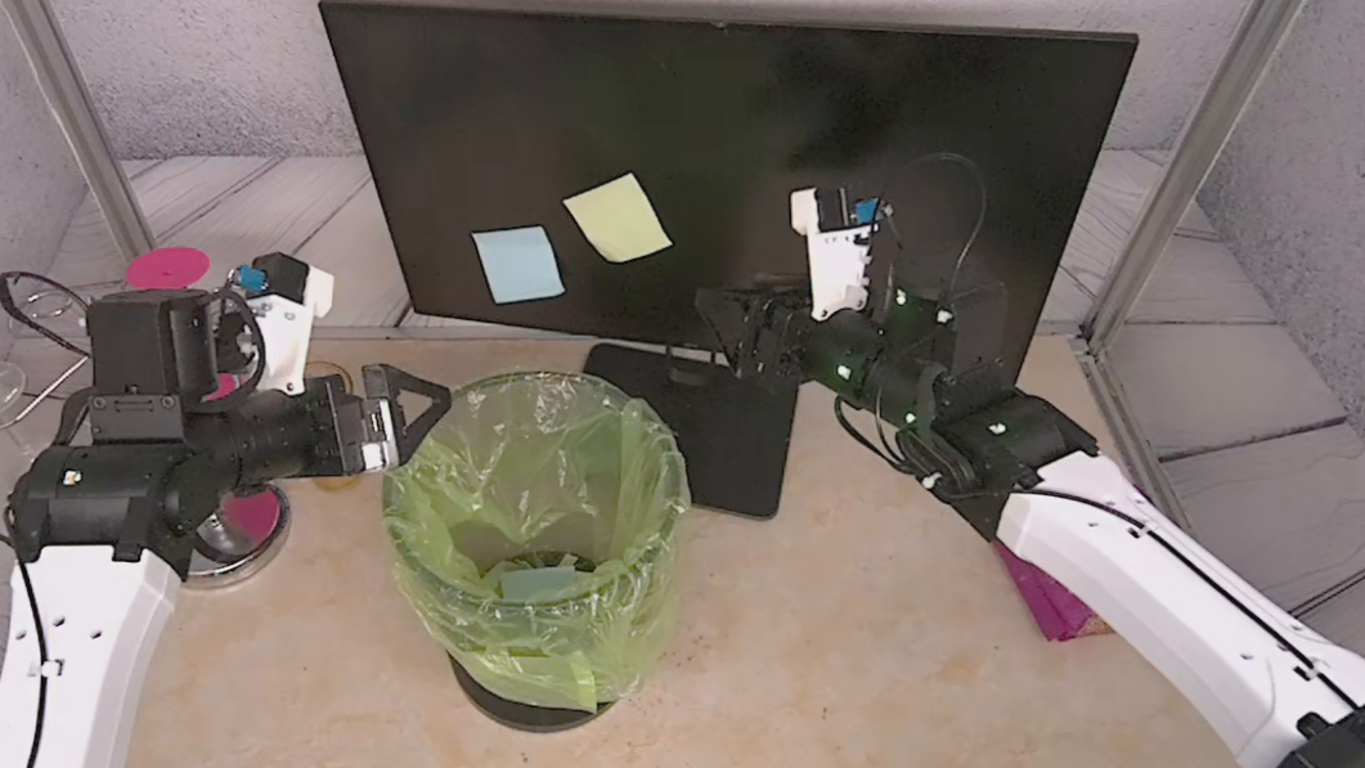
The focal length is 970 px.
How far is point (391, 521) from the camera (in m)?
0.739
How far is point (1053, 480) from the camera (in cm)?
54.5
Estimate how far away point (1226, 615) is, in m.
0.481
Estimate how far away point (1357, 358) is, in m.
0.863
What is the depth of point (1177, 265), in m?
1.140
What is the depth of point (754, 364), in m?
0.695
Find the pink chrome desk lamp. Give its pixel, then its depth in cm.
(255, 522), 105.5 cm
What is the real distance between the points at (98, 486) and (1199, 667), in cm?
54.6
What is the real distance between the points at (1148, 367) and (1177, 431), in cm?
8.8
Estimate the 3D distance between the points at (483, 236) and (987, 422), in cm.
52.2
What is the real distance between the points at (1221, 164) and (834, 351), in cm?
66.9
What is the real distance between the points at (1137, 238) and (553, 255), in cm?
71.6
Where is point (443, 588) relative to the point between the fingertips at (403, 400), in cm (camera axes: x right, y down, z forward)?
3.1, 13.5, -1.5
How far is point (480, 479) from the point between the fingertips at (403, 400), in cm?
14.7
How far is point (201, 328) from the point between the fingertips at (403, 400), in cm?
18.5
